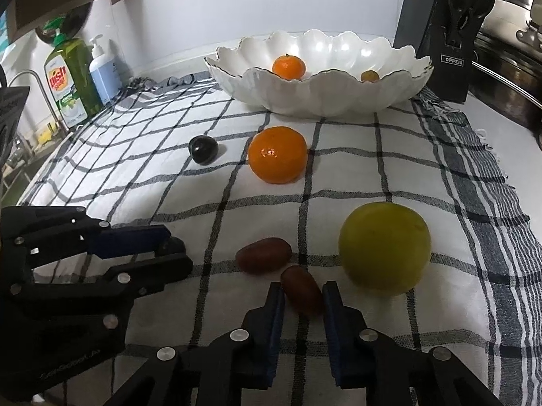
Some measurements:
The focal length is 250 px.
In this photo, which edge of the reddish oval fruit seen at [263, 256] faces toward the yellow-green fruit seen at [384, 238]: right or left?
Right
If the robot shifts sideways to the camera's right, does it go toward or away from the yellow-green fruit seen at [384, 238]?
Toward
Measured horizontally, which side edge of the photo is a longer distance from the checked cloth seen at [481, 299]: right or left?
Left
